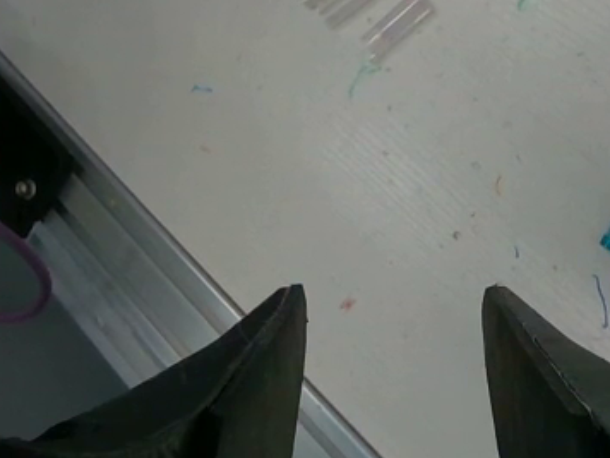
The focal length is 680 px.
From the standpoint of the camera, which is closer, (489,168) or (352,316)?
(489,168)

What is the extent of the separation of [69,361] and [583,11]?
38.1 cm

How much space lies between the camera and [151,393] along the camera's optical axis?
8.9 cm

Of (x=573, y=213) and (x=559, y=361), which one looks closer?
(x=559, y=361)

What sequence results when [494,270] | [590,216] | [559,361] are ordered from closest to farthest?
[559,361] → [590,216] → [494,270]

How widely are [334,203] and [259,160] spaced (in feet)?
0.183

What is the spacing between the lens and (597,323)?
29.2cm

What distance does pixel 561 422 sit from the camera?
0.253 ft

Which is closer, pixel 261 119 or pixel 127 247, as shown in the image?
pixel 261 119

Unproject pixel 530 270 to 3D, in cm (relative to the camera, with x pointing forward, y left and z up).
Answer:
(30.8, -10.6, -2.0)

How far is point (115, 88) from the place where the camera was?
0.455m

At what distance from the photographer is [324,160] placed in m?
0.368

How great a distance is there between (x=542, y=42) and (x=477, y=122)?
0.049 metres

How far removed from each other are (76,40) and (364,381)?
304 millimetres

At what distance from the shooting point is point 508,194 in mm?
313

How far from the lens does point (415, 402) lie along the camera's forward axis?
0.340 metres

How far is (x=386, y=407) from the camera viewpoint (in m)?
0.349

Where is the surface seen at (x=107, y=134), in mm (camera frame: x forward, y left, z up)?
(458, 128, 62)

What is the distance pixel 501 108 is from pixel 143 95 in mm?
236

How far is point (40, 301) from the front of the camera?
1.574 feet

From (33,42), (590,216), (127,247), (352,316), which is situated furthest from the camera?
(33,42)

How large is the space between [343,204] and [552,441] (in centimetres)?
28.3

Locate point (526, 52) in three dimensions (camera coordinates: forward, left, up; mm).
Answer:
(308, -106, 84)
